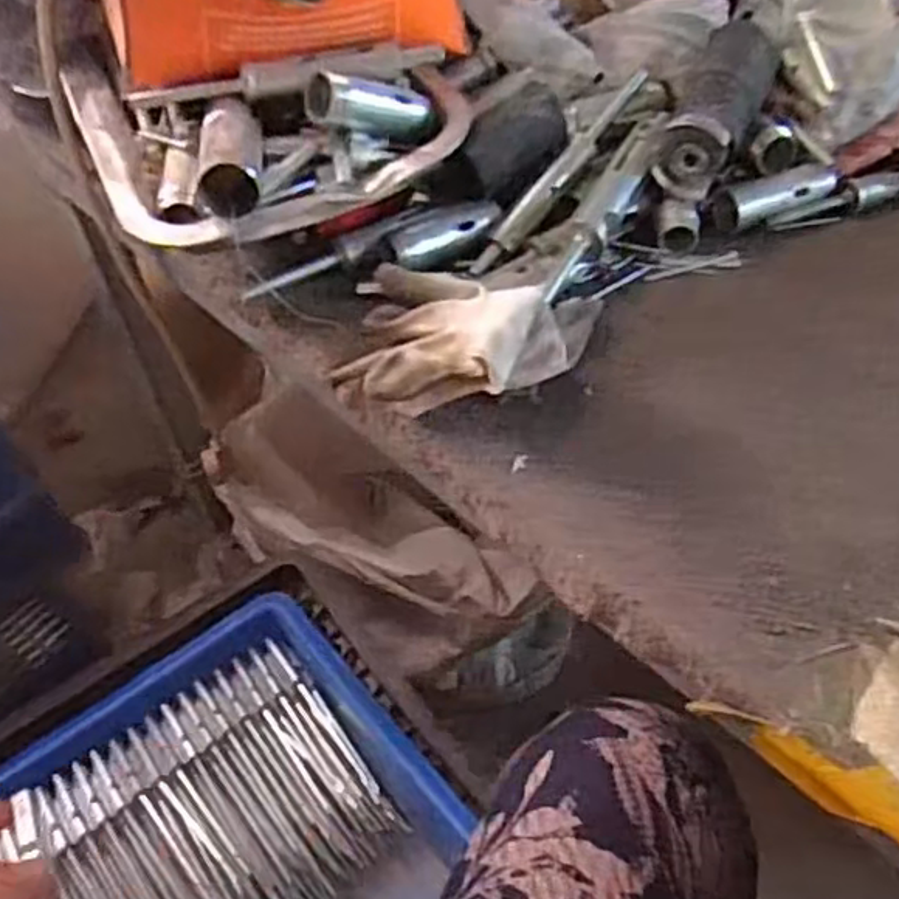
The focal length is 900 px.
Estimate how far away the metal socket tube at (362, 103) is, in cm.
45.7
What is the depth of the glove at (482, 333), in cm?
42.1
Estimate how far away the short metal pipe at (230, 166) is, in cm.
44.0
